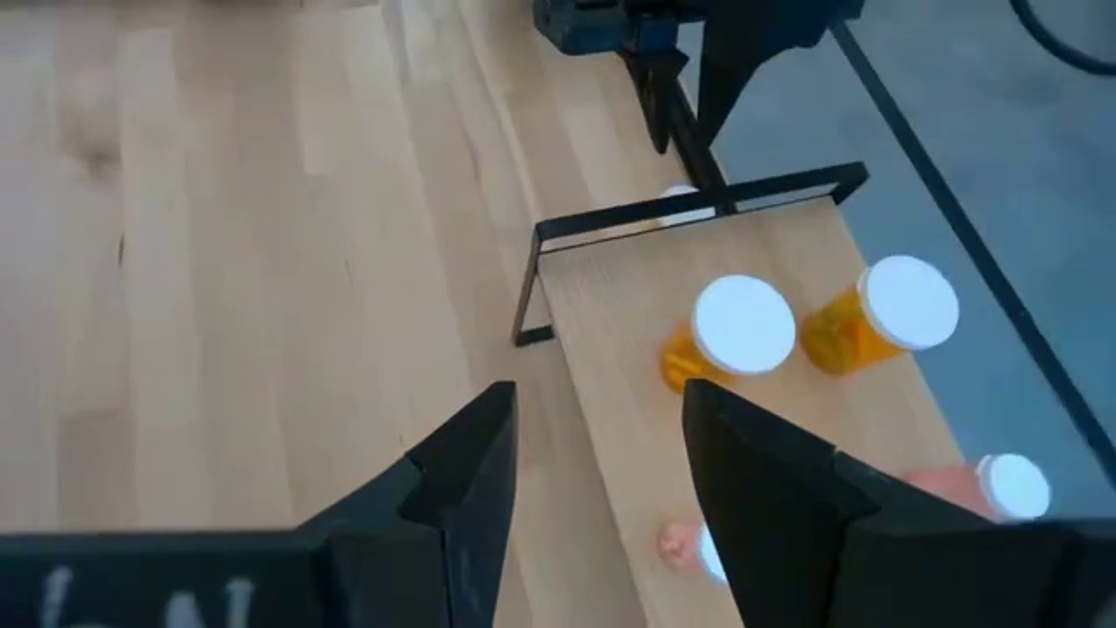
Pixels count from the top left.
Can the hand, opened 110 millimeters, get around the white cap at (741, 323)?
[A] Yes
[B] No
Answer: [A]
